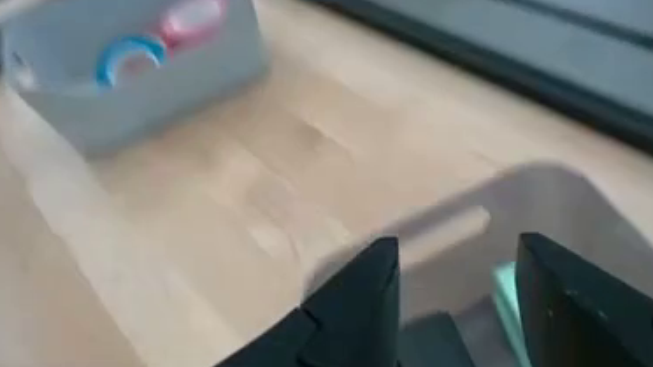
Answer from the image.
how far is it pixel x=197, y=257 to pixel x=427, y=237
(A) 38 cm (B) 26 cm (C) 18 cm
C

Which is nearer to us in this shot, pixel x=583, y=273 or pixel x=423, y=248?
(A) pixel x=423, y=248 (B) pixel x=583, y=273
B

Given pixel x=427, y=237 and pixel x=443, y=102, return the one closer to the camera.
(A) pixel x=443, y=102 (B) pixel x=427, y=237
B

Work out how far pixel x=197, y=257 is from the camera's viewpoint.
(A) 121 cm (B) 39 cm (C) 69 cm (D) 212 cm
B

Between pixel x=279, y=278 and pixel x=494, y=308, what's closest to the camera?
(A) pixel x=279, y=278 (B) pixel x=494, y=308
B

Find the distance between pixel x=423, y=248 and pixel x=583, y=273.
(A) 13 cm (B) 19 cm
B

